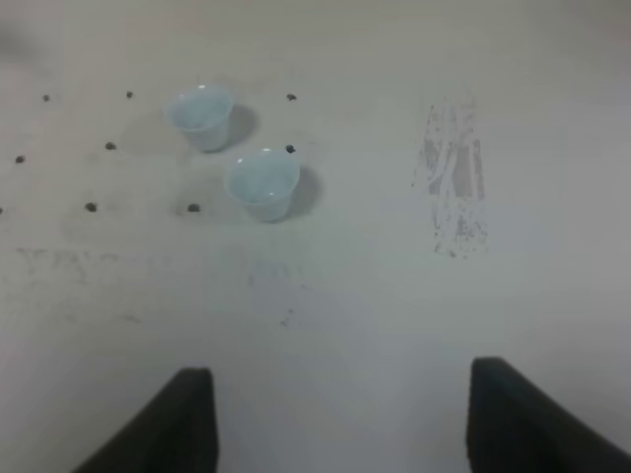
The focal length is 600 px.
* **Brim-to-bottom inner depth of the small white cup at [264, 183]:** 3.1 cm
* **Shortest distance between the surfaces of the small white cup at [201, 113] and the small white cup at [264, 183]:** 4.8 cm
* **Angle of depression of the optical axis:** 52°
